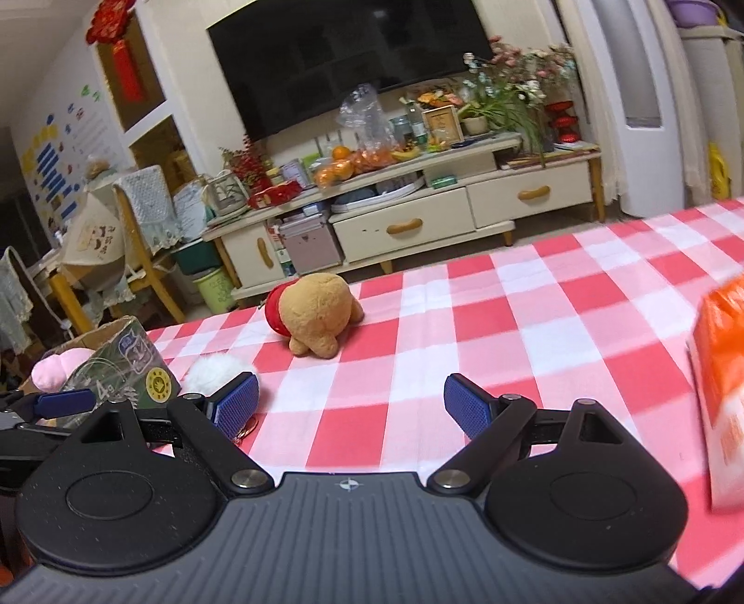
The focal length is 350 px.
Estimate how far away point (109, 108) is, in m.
1.39
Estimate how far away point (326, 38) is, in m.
1.15
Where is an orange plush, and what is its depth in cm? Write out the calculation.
Location: (311, 309)
Opposite edges: (287, 336), (347, 285)
Apparent size = sqrt((347 - 287)^2 + (336 - 285)^2) = 79 px
True size ≈ 8.0 cm
Distance = focal length * true size / apparent size = 350 * 8.0 / 79 = 35.4 cm
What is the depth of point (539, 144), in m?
1.10
